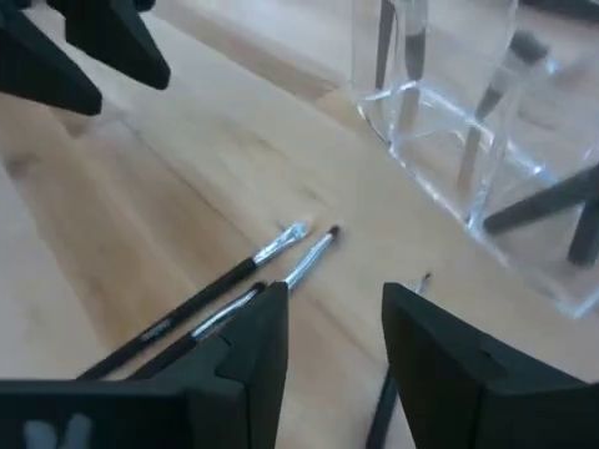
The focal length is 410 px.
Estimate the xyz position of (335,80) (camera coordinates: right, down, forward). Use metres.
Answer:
(0.026, -0.105, 0.295)

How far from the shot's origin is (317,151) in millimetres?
245

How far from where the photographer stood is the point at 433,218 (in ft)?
0.67

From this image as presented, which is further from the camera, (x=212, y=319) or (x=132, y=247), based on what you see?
(x=132, y=247)

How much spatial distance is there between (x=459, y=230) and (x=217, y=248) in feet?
0.39

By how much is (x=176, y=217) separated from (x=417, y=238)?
0.12 m

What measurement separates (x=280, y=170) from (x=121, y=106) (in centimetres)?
14.3

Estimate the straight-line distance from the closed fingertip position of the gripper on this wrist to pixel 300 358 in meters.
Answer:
0.07

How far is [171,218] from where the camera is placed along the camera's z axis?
0.22 metres

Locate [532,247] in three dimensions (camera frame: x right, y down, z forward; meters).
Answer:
(0.108, 0.011, 0.189)

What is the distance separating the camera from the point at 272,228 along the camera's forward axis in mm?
208

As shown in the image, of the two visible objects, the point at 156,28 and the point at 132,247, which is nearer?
the point at 132,247

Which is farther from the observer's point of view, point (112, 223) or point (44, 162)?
point (44, 162)

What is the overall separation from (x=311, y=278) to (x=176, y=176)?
109mm

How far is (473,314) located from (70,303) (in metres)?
0.18

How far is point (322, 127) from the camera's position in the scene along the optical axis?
0.853ft

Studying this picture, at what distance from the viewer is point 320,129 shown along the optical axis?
0.850ft

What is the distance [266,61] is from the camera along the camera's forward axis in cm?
32.1

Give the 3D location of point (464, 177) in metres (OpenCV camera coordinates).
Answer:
(0.090, -0.025, 0.221)

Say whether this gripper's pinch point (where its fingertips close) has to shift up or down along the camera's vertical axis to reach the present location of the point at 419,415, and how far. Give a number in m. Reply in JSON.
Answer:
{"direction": "down", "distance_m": 0.020}

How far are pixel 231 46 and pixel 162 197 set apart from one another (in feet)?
0.58

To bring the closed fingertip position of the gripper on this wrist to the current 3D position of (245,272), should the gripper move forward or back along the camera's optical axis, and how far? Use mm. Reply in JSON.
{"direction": "forward", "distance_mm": 81}

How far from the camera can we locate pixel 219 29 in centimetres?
36.6

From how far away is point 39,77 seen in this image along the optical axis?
0.509ft

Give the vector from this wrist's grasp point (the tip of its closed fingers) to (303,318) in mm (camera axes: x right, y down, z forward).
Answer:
(-8, 21, 65)

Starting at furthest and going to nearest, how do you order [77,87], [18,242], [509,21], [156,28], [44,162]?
[156,28]
[509,21]
[44,162]
[18,242]
[77,87]

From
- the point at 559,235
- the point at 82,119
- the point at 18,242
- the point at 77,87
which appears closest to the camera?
the point at 77,87
